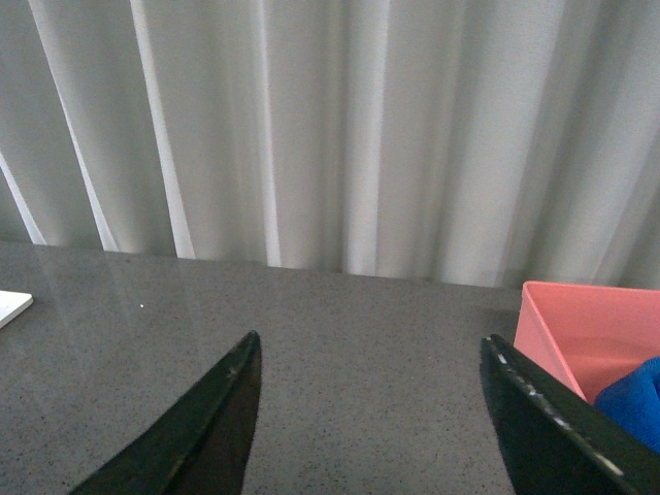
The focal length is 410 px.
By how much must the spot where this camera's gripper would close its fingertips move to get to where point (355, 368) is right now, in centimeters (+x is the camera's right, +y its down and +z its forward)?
(2.3, 11.8, 39.6)

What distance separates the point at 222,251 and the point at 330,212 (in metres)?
0.212

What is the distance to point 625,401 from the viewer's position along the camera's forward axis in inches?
14.45

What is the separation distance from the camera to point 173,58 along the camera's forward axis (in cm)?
55.7

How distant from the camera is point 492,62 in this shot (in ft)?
1.668

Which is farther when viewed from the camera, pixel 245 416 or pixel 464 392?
pixel 464 392

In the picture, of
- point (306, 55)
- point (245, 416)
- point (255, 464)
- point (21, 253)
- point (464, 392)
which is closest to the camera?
point (245, 416)

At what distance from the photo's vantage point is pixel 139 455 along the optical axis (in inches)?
2.46

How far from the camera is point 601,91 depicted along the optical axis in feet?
1.689

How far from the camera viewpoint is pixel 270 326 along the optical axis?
569 mm

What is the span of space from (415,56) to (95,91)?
0.468 metres

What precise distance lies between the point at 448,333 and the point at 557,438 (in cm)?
50.0

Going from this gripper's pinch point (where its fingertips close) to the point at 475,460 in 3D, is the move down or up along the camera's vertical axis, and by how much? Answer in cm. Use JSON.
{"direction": "down", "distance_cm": 17.5}

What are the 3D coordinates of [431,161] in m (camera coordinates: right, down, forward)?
(0.150, -0.135, 0.608)

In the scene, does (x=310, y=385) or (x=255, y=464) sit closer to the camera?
(x=255, y=464)

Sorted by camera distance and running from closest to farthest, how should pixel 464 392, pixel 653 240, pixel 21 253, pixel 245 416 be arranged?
pixel 245 416, pixel 464 392, pixel 653 240, pixel 21 253

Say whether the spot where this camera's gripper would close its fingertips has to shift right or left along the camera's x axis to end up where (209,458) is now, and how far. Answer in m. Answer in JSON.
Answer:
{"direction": "left", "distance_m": 0.029}

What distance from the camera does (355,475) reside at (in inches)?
14.81

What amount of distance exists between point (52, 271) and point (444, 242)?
66.0 cm

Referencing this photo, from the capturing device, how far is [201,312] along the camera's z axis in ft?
1.955

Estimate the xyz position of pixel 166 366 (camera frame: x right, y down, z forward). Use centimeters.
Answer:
(-20.0, 14.0, 50.0)

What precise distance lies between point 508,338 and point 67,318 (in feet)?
2.021

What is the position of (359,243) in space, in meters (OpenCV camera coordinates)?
(0.047, -0.014, 0.660)

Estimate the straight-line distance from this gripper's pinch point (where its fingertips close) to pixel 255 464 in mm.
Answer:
346

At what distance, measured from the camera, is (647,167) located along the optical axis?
517mm

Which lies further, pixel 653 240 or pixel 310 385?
pixel 653 240

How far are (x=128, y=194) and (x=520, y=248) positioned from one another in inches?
25.95
